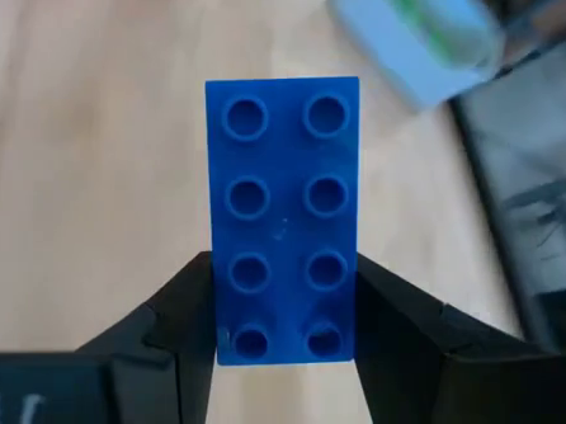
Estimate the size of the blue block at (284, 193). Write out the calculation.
Actual span ~ 6.0 cm
Endpoints: (281, 80), (290, 362)
Apparent span = sqrt((290 - 281)**2 + (362 - 80)**2) = 282 px
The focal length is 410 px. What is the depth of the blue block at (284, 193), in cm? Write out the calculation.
Depth = focal length * actual span / apparent span = 410 * 6.0 / 282 = 8.7 cm
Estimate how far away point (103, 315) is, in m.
0.205
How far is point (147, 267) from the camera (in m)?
0.227
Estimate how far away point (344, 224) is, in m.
0.086
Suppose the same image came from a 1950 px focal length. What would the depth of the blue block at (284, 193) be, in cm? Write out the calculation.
Depth = focal length * actual span / apparent span = 1950 * 6.0 / 282 = 41.5 cm
